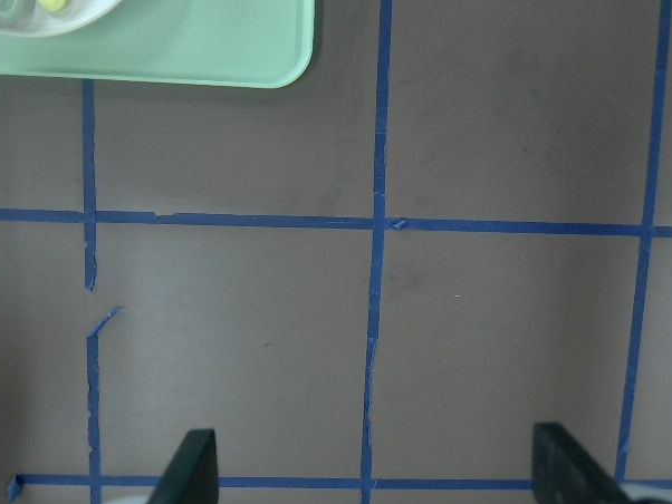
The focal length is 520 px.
Taking depth into account, what's the distance between the spot at (471, 258) and the spot at (304, 7)? A rough figure will do.
Answer:
About 25 cm.
Is the spot at (304, 7) less than 100 cm from the camera? Answer yes or no.
Answer:
Yes.
Looking at this photo, what's the depth of the spot at (74, 156)? A rough figure will do.
Answer:
About 42 cm.
